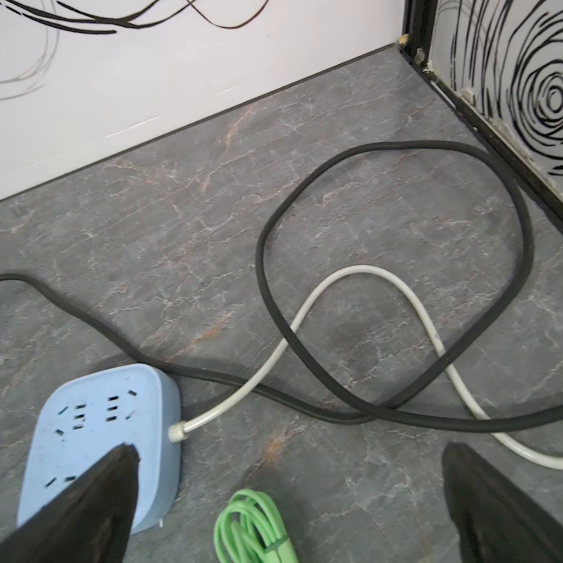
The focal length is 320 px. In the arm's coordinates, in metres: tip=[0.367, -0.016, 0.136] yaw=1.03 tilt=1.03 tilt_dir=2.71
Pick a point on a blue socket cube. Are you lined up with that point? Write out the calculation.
Blue socket cube: at (104, 437)
Where the gripper would land if lowered vertically: (325, 477)
Offset right in the picture ~ -0.143 m
Offset up in the picture ~ 0.019 m
Picture right, in the arm's axes = (cos(yaw), sin(yaw)) = (cos(1.03), sin(1.03)) = (0.515, 0.857)
Picture up, in the arm's axes = (-sin(yaw), cos(yaw)) = (-0.857, 0.515)
Move = offset right * picture right + offset up * picture up = -0.143 * (0.515, 0.857) + 0.019 * (-0.857, 0.515) = (-0.090, -0.113) m
Target = tip + move = (0.367, -0.016) + (-0.090, -0.113) = (0.277, -0.129) m
Length of the move = sqrt((-0.090)**2 + (-0.113)**2) = 0.144 m
Lined up (within 0.02 m)? 0.144 >= 0.02, so no
